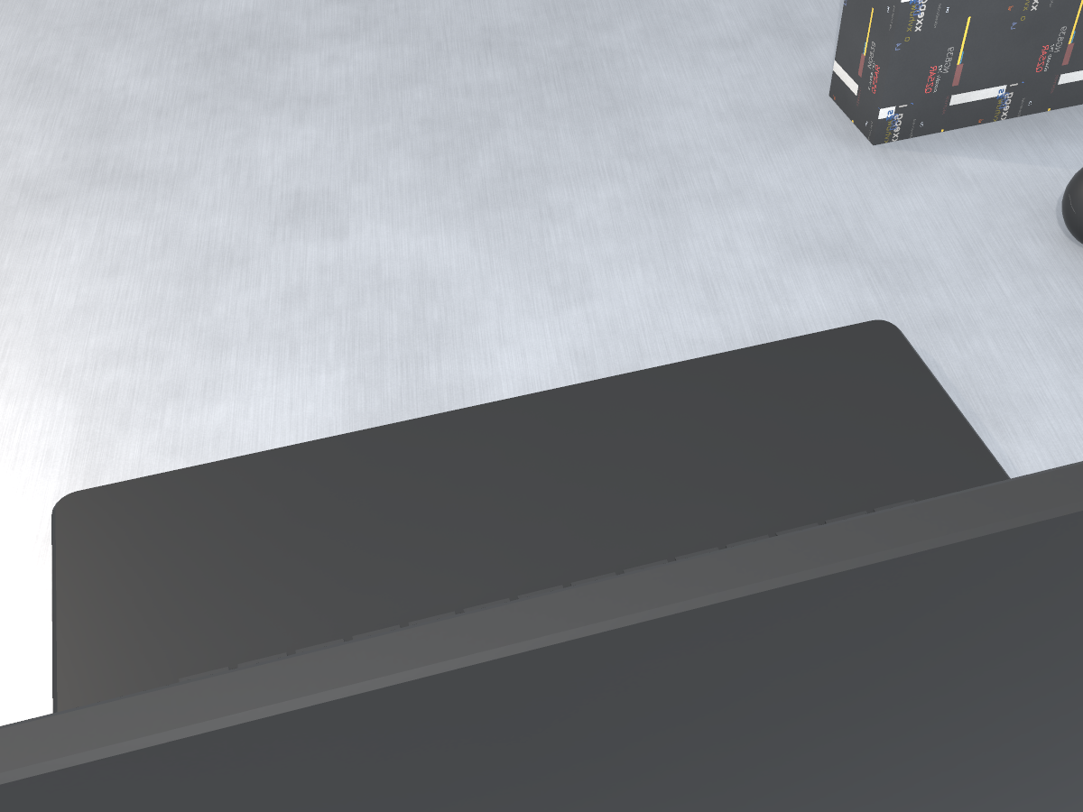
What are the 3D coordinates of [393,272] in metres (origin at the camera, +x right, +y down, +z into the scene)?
(-0.068, -0.061, 0.569)

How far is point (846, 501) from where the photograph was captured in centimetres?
45.2

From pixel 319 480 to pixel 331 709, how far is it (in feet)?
1.011

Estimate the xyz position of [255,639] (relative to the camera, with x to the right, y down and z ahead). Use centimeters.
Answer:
(-9.5, 7.8, 41.5)

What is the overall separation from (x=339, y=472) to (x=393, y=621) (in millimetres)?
73

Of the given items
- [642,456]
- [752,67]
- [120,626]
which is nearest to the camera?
[120,626]

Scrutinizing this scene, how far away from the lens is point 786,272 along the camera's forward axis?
1.848 ft

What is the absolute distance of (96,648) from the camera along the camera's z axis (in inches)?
16.28

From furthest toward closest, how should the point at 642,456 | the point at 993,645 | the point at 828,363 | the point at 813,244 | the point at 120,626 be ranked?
the point at 813,244 > the point at 828,363 > the point at 642,456 > the point at 120,626 > the point at 993,645

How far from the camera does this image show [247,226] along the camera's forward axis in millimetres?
597

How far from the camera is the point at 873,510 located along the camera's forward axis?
17.64 inches

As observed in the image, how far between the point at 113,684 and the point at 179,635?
26 millimetres

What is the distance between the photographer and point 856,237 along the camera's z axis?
1.905 feet

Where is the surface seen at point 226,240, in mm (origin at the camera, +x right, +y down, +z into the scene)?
(-150, -79, 589)

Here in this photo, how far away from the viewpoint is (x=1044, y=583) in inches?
7.68

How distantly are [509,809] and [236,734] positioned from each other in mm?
60

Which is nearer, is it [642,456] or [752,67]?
[642,456]

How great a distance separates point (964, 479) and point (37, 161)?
18.87 inches

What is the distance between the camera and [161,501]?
0.459 m

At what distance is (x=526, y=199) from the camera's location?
60.7cm

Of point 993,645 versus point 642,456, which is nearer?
point 993,645

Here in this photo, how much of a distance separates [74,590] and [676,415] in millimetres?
229

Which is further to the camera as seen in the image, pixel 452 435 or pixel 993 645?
pixel 452 435
